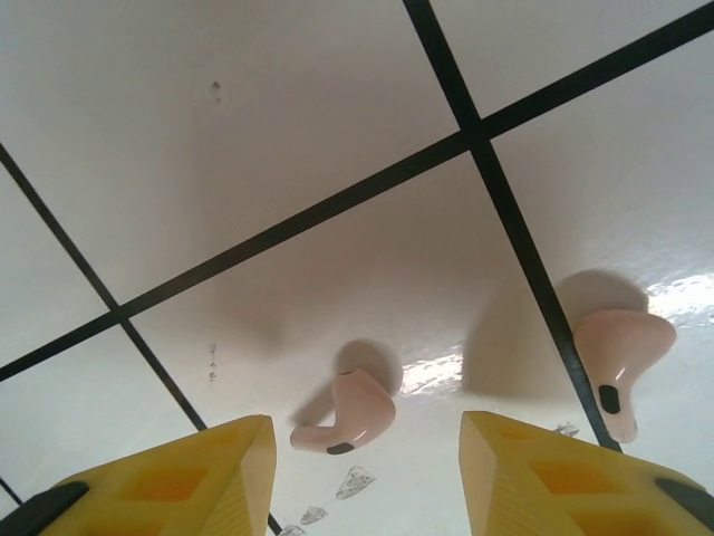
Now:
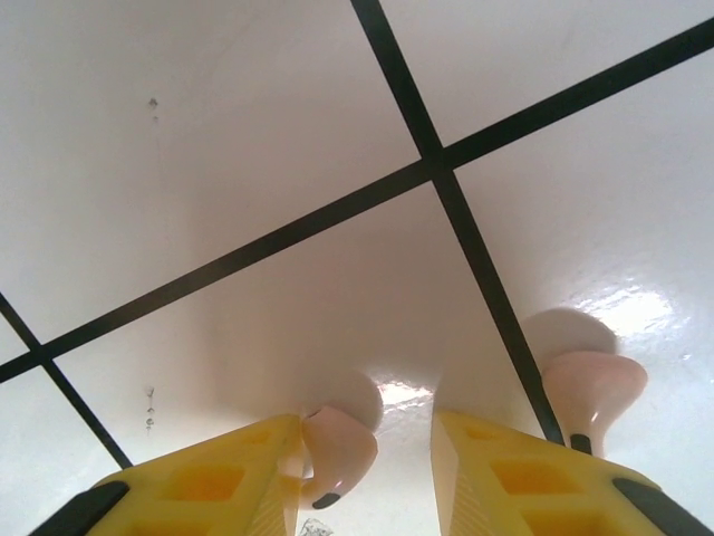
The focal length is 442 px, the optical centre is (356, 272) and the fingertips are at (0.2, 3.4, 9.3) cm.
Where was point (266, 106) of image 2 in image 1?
[316, 85]
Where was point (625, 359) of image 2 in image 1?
[655, 317]
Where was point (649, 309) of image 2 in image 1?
[681, 270]
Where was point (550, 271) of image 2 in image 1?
[583, 235]
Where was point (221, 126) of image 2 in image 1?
[276, 105]
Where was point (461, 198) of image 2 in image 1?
[497, 166]
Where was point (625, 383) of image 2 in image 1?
[654, 340]
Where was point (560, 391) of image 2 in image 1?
[590, 347]
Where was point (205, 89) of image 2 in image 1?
[262, 72]
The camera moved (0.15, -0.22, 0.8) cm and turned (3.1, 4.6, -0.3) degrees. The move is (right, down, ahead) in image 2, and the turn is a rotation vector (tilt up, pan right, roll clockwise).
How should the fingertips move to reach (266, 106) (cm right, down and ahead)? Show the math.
Match in image 1: (316, 85)
Lens distortion: small
With the camera's turn undone = (316, 85) rotated by (-3.1, -4.6, 0.3) degrees = (282, 111)
Disparity in x = 282 - 266 = 16 px
Pixels from centre = 282 - 356 = -74 px
Depth = (focal length * move right - pixels from centre * move ahead) / disparity = (442 * 0.15 - (-74) * 0.8) / 16 = (66.3 - (-59.2)) / 16 = 125.5 / 16 = 7.8 cm
Right of the camera = (x - centre x) * depth / focal length = (266 - 356) * 7.8 / 442 = -1.6 cm
Down from the camera = (y - centre y) * depth / focal length = (106 - 272) * 7.8 / 442 = -2.9 cm
From the fingertips = (right, down, depth) - fingertips = (-1.6, -2.9, 7.8) - (0.2, 3.4, 9.3) = (-1.8, -6.3, -1.5) cm
Between the fingers? no
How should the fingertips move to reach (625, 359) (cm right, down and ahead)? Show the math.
Match in image 1: (655, 317)
Lens distortion: small
With the camera's turn undone = (655, 317) rotated by (-3.1, -4.6, 0.3) degrees = (607, 340)
Disparity in y = 340 - 359 = -19 px
Pixels from centre = 340 - 272 = 68 px
Depth = (focal length * move down - pixels from centre * move ahead) / disparity = (442 * (-0.22) - 68 * 0.8) / (-19) = (-97.24 - 54.4) / (-19) = -151.64 / (-19) = 8.0 cm
Right of the camera = (x - centre x) * depth / focal length = (625 - 356) * 8.0 / 442 = 4.9 cm
Down from the camera = (y - centre y) * depth / focal length = (359 - 272) * 8.0 / 442 = 1.6 cm
From the fingertips = (right, down, depth) - fingertips = (4.9, 1.6, 8.0) - (0.2, 3.4, 9.3) = (4.7, -1.8, -1.3) cm
Between the fingers? no
